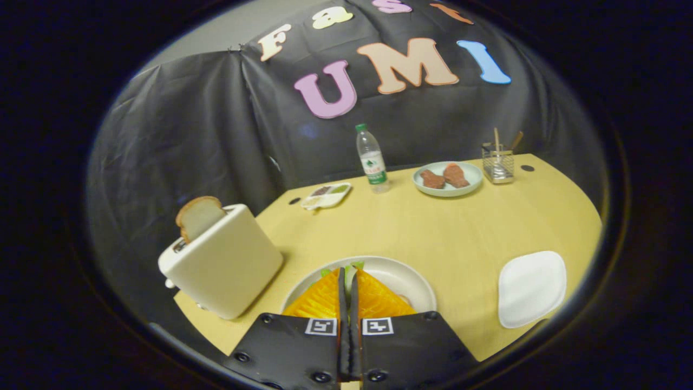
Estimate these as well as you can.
Estimate the distance from the camera to the round plate at pixel 400,277. I need it in cm.
Answer:
22.3
The toaster at pixel 225,268 or the spot at pixel 281,86, which one's closer?
Answer:
toaster at pixel 225,268
What's the z-distance of the spot at pixel 478,144 from the camera? I need it in cm.
Answer:
60.0
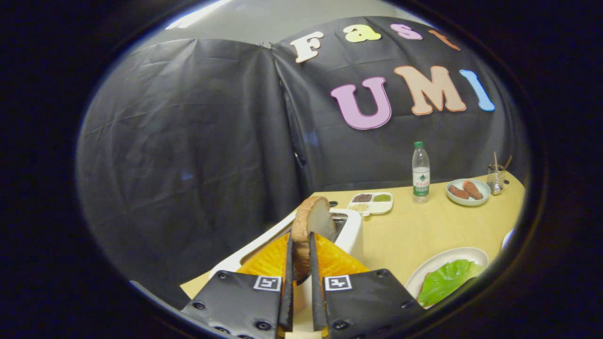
Estimate the distance from the camera to the toaster at pixel 346,235. I need it in cm.
Answer:
15.8
The spot at pixel 383,107 or the spot at pixel 352,146, which one's closer?
Answer:
spot at pixel 383,107
What's the z-distance of the spot at pixel 332,203 from the camera? I need it in cm.
Answer:
60.2
